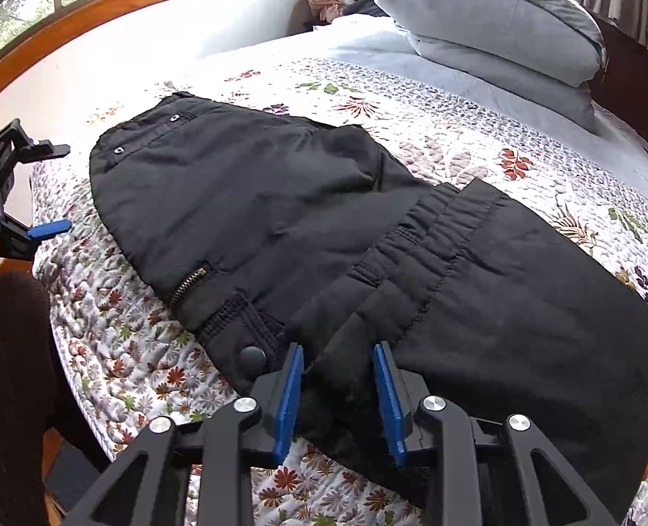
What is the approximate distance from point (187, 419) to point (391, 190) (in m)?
0.239

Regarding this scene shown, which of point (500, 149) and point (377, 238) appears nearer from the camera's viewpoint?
point (377, 238)

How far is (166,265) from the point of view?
7.37 inches

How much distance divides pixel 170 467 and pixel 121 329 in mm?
192

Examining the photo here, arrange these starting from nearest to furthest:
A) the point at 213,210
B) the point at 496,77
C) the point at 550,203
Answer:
1. the point at 213,210
2. the point at 550,203
3. the point at 496,77

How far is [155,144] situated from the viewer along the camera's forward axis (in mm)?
274

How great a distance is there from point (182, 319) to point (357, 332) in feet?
0.372

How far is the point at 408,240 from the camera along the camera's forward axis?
16.7cm

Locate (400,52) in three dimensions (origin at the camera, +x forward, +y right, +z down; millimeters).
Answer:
(757, 242, -709)

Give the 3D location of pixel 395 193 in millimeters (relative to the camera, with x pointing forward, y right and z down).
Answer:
(237, 60, -60)

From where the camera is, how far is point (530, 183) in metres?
0.306

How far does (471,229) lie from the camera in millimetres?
172

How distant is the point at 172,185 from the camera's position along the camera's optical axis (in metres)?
0.234

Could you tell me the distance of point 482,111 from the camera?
464mm

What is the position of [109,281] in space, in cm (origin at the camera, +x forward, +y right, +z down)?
(22.2, -20.5, 1.4)

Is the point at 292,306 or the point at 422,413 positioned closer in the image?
the point at 422,413

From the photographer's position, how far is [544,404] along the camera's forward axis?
0.105 metres

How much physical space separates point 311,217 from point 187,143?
0.595ft

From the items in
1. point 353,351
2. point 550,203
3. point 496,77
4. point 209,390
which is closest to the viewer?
point 353,351

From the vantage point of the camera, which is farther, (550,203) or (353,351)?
(550,203)

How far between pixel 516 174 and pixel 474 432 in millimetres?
379

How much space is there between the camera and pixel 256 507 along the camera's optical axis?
0.119 meters

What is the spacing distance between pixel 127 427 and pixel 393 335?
7.83 inches
